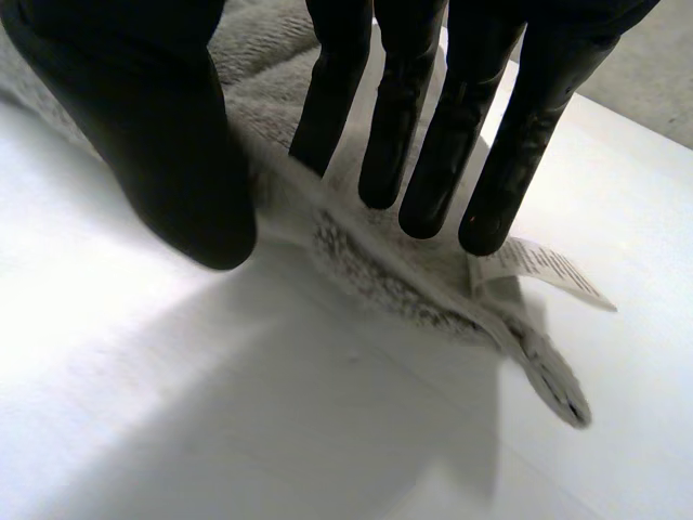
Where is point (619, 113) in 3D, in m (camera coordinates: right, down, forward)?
(0.344, -0.178, 0.524)

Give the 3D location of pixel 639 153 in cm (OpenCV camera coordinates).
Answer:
(32.7, -11.4, 46.5)

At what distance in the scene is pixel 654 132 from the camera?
1.671 ft

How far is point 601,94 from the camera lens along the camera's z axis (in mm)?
528

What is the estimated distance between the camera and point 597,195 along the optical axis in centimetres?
39.9

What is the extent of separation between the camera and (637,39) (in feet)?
1.598

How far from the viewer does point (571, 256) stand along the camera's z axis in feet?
1.124

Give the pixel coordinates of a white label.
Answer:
(547, 270)

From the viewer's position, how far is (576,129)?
0.462 m

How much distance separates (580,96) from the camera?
0.519 metres

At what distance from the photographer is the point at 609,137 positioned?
18.55 inches
